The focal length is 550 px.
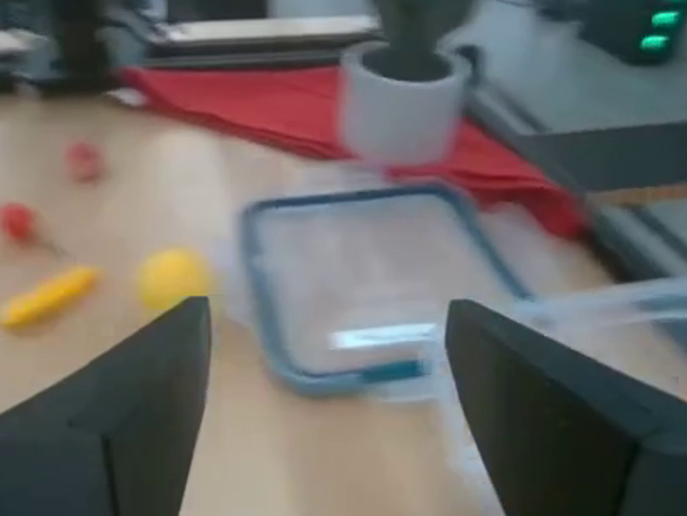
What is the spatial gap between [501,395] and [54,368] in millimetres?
269

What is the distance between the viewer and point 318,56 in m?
0.61

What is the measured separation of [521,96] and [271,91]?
2290 mm

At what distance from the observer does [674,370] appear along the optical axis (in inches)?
13.19

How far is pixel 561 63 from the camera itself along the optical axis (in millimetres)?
2943

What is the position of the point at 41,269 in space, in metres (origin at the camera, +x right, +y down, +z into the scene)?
(-0.199, 0.008, 0.337)

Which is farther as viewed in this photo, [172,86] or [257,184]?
[172,86]

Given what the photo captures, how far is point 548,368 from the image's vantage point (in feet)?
0.26

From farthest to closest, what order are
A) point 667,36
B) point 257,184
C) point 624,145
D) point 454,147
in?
point 667,36 > point 624,145 > point 454,147 > point 257,184

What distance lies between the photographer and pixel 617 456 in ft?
0.22

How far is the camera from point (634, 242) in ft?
1.27

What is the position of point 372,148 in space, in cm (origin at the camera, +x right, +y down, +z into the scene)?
(2.2, -9.1, 45.9)

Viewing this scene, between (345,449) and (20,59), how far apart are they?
0.52 m

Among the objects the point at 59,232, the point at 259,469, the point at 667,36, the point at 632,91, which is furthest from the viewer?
the point at 667,36

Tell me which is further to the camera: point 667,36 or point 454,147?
point 667,36

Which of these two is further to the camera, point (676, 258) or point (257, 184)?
point (676, 258)

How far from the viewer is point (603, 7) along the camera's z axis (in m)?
3.05

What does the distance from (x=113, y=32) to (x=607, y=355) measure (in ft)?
1.69

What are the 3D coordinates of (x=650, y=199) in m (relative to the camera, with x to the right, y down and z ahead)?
(1.052, -0.205, 2.024)

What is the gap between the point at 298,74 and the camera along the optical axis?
0.58 meters

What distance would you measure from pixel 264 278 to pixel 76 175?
7.66 inches

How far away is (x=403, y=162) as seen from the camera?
1.509 ft

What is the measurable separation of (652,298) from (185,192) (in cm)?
31.2
